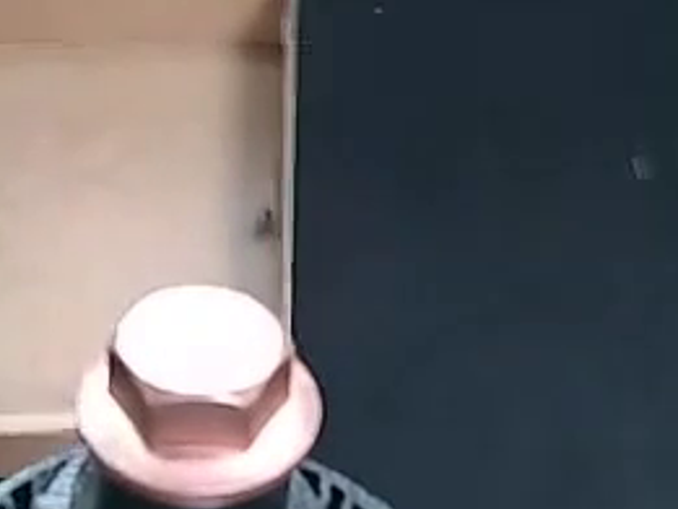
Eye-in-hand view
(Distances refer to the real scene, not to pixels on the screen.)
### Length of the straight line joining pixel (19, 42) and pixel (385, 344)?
0.165 m.

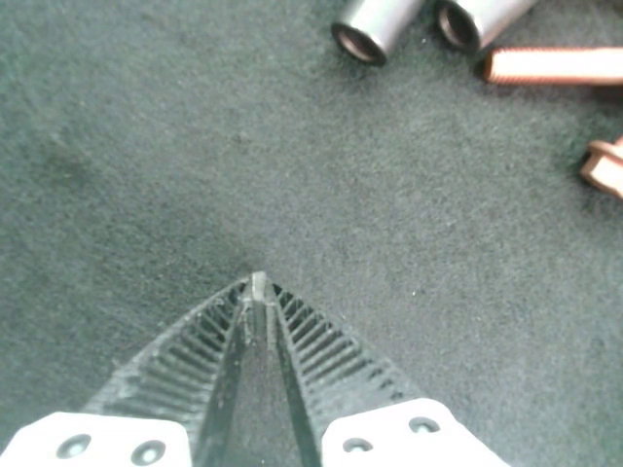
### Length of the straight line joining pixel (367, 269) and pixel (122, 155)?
0.091 m.

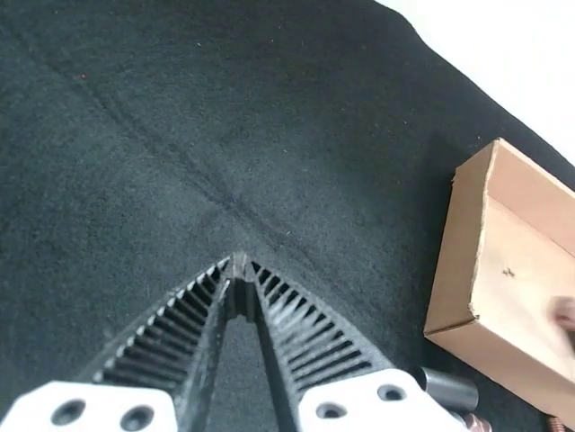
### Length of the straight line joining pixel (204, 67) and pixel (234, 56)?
0.028 m.

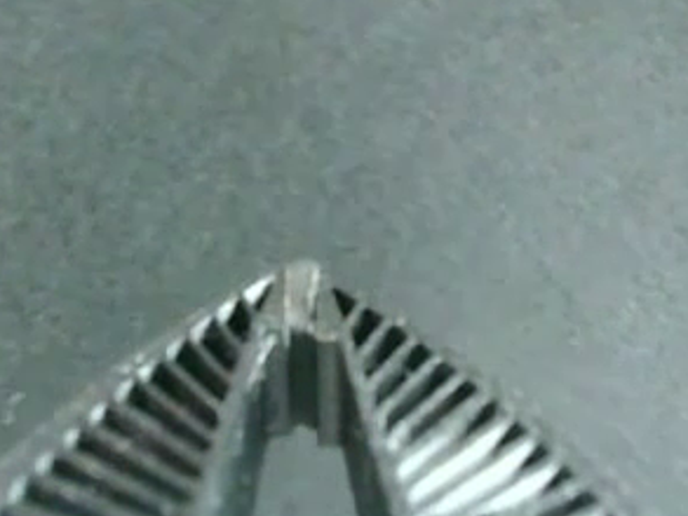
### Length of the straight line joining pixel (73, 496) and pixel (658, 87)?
0.163 m.

